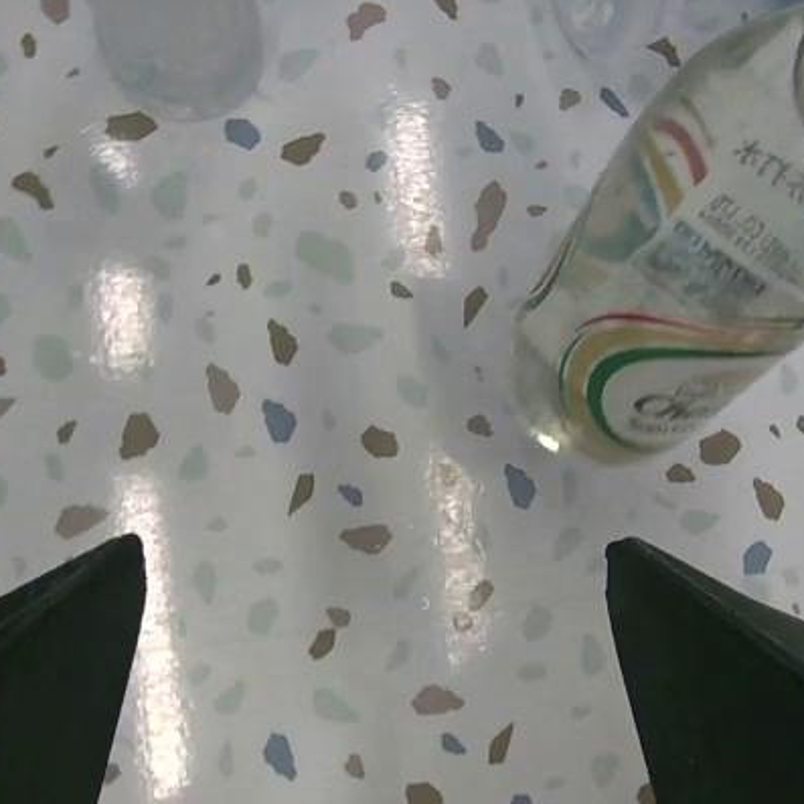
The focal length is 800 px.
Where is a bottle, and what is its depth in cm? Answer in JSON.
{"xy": [177, 23], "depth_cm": 26.4}
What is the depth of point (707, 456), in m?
0.338
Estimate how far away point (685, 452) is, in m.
0.337
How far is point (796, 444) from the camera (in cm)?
34.1
